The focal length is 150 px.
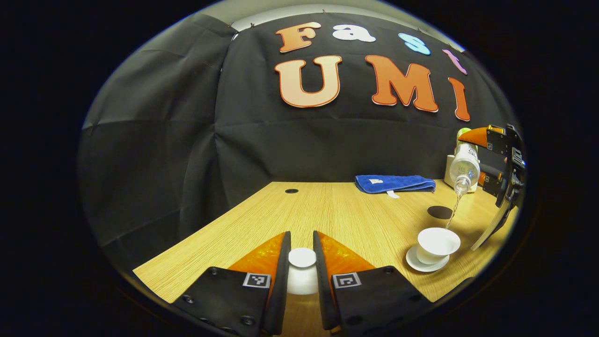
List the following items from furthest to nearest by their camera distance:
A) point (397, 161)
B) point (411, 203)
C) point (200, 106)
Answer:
point (397, 161) → point (200, 106) → point (411, 203)

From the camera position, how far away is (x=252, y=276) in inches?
2.49

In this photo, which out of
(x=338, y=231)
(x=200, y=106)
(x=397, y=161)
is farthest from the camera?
(x=397, y=161)

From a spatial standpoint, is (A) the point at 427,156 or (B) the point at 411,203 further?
(A) the point at 427,156

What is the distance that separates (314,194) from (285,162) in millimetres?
257

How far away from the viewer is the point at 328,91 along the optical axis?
577mm

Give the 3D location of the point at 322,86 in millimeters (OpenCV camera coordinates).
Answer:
(103, -436, 579)

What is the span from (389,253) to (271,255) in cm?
23.5

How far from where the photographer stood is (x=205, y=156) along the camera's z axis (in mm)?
558

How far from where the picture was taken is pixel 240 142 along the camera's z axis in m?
0.66

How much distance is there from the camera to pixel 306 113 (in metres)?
0.64

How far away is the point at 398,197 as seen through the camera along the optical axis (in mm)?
462

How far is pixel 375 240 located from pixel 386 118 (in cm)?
56.5

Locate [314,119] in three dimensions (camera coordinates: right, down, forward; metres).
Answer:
(0.066, -0.263, 0.637)

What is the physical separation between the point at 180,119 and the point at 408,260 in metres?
0.79

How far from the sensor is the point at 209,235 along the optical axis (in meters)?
0.26

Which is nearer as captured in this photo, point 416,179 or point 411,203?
point 411,203

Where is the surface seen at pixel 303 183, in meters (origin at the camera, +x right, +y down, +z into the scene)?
(0.017, 0.069, 0.739)

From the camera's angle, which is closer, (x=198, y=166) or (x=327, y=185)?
(x=198, y=166)

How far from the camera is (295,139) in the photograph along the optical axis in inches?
26.97

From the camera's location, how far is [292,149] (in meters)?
0.70

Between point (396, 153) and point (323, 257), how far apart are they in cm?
66.5

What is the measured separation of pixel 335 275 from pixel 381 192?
0.55 meters
